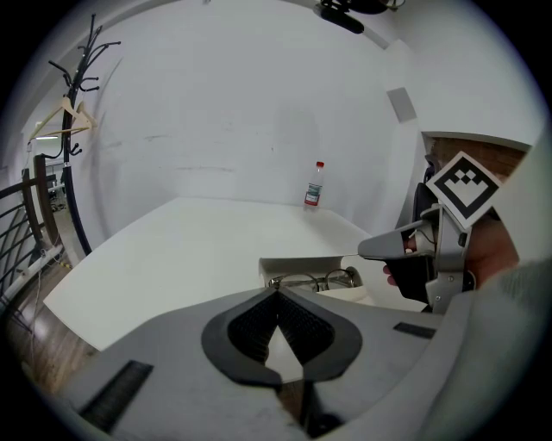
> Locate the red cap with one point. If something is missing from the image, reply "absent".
320,164
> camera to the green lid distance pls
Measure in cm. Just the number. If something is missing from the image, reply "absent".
absent
